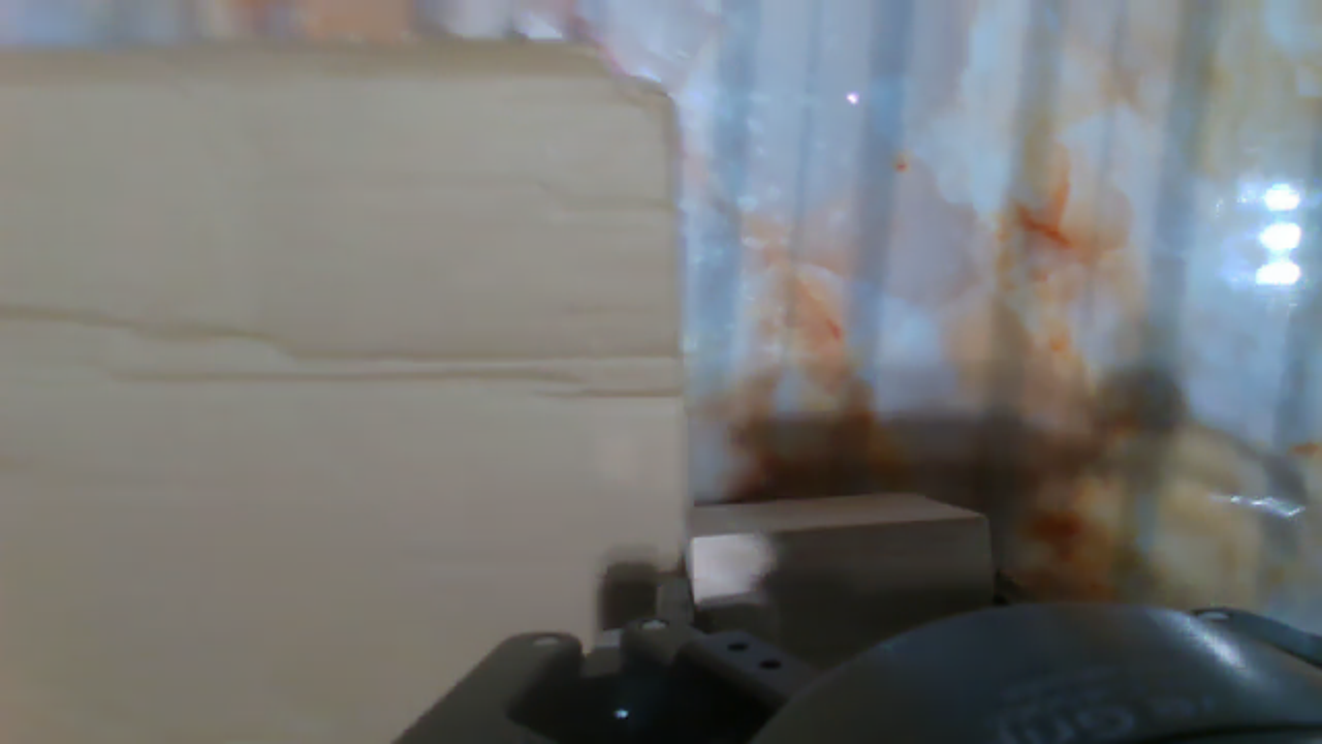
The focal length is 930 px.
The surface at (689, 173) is 0.0 centimetres above the work surface.
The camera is 28.5 centimetres above the work surface.
